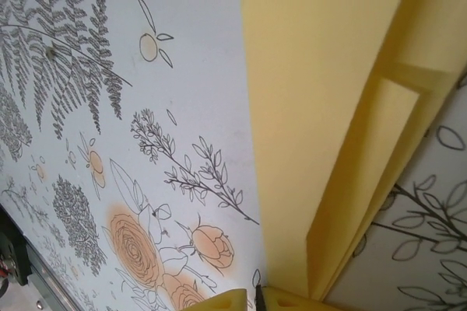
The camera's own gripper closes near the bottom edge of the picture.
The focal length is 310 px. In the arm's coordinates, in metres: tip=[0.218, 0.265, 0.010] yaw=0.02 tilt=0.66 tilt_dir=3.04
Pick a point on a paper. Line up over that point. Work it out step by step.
Paper: pixel (311, 117)
Where the gripper would land: (260, 296)
Gap right in the picture ≈ 0.015 m
Gap up in the picture ≈ 0.057 m
Picture right, in the arm's axes = (cos(yaw), sin(yaw)) = (cos(0.02), sin(0.02)) = (1.000, 0.020)
Picture up, in the arm's axes = (-sin(yaw), cos(yaw)) = (-0.020, 1.000)
Move = gap right * picture right + gap up * picture up = 0.015 * (1.000, 0.020) + 0.057 * (-0.020, 1.000) = (0.014, 0.057) m
Target = tip + move = (0.218, 0.265) + (0.014, 0.057) = (0.232, 0.322) m
Distance to move = sqrt(0.014^2 + 0.057^2) = 0.059 m
Lined up to begin with (within 0.02 m)? 0.059 >= 0.02, so no
